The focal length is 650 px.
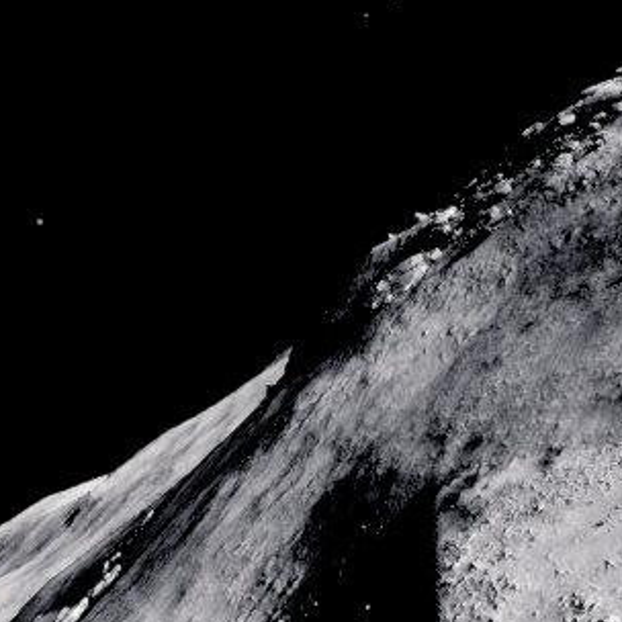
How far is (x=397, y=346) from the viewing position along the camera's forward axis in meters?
18.0

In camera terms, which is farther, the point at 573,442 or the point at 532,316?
the point at 532,316

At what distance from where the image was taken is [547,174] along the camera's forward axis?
70.2ft

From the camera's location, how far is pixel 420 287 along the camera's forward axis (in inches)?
871

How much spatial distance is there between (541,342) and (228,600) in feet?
22.2

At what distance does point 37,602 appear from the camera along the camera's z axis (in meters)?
73.2

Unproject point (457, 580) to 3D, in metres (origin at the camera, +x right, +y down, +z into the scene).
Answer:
(1.14, 2.07, 4.95)

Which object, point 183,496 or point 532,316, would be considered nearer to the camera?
point 532,316

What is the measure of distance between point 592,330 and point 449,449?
9.19ft

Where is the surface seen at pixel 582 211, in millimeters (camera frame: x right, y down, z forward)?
(7188, -2610, 16664)

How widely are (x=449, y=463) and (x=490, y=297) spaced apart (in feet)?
26.4

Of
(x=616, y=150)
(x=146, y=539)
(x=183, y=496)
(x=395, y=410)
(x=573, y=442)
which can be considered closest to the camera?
(x=573, y=442)

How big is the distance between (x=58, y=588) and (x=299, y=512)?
6833 cm

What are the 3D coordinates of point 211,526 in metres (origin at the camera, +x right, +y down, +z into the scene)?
(-2.17, 4.87, 15.05)

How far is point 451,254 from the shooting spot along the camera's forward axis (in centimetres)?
2299

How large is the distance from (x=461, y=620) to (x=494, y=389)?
6.64 m

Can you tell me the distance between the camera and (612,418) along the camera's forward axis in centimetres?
651

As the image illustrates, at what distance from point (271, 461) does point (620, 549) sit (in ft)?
43.8

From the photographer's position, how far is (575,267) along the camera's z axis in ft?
44.5

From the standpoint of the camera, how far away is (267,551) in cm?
1170

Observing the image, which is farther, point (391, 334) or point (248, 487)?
point (391, 334)

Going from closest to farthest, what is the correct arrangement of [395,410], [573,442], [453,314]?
[573,442]
[395,410]
[453,314]

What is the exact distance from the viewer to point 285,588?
10166mm
